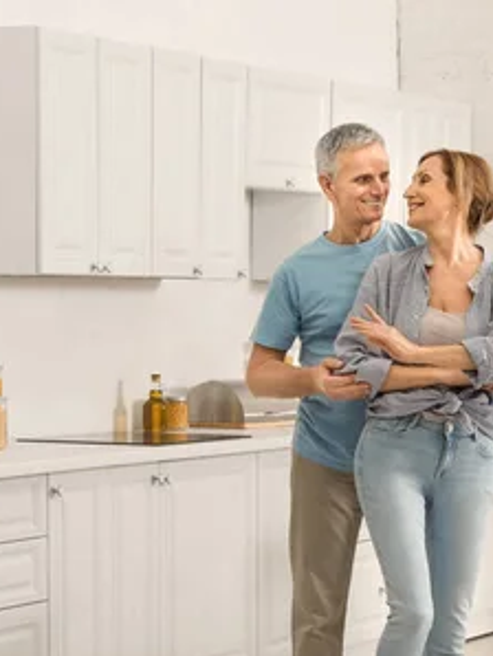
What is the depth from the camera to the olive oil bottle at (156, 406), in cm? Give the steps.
Edge pixels: (154, 373), (154, 438)
Actual size across the view ≈ 20.5 cm
Size in the image = 438 - 373 = 65 px
Focal length ≈ 2190 px
Depth = focal length * actual size / size in the image = 2190 * 20.5 / 65 = 690.7 cm
